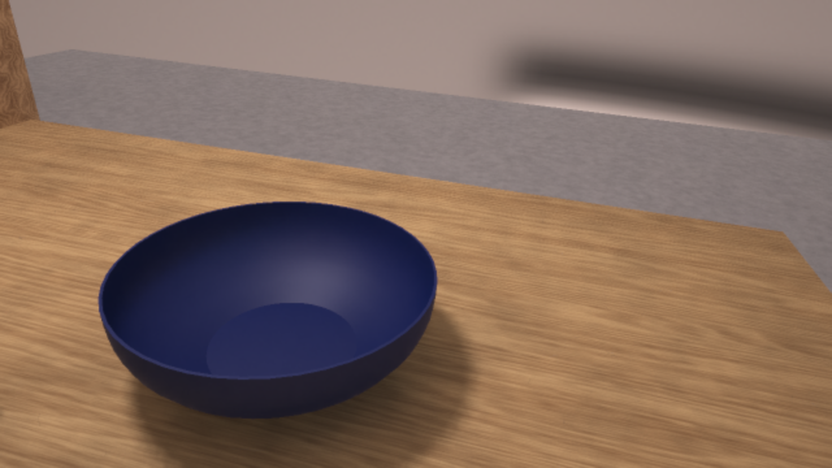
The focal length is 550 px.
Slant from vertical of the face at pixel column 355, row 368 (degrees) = 1
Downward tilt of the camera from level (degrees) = 28
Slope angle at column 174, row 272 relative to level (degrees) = 58
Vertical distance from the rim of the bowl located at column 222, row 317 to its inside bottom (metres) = 0.057
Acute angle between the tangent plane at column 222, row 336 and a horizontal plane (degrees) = 1
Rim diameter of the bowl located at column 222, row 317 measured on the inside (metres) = 0.183
